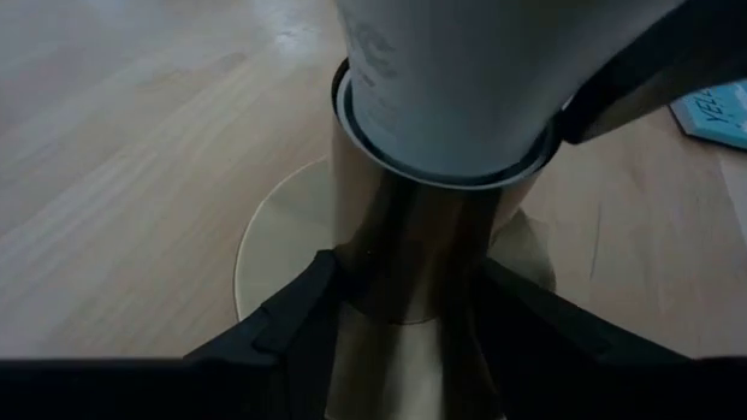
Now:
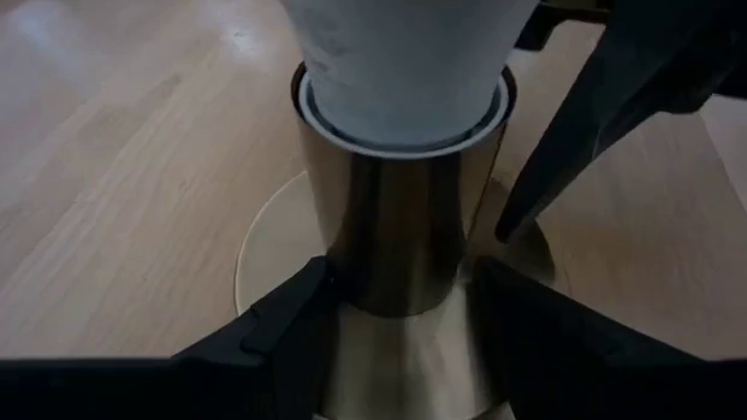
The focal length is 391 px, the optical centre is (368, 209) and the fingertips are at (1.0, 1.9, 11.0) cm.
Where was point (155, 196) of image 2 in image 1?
[202, 163]
